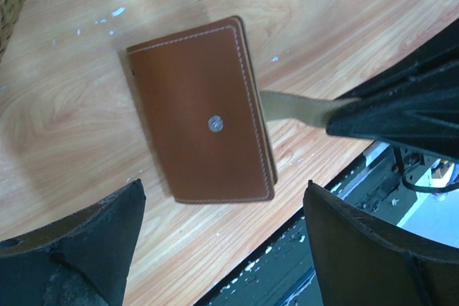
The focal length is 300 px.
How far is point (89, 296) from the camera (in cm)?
8.8
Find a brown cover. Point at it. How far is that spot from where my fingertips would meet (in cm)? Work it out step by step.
Where the fingertips would meet: pixel (224, 188), depth ≈ 14.9 cm
Brown cover: pixel (194, 75), depth ≈ 16.3 cm
Forward = object depth − fingertip depth = 16.3 − 14.9 = 1.4 cm
Right of the fingertips ≈ -1.6 cm
Down from the fingertips ≈ -6.0 cm
Straight-line distance = √(forward² + right² + down²) = √(1.4² + (-1.6)² + (-6.0)²) = 6.4 cm
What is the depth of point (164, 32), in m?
0.197
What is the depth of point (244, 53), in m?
0.148
